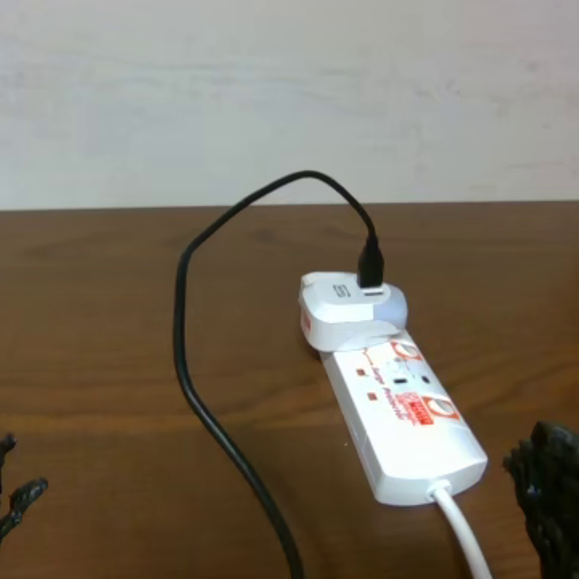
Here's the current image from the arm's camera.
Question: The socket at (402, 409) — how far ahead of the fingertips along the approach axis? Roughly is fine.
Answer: ~17 cm.

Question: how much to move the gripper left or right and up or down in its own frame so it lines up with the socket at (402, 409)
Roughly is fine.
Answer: Right by 9 cm, then down by 11 cm.

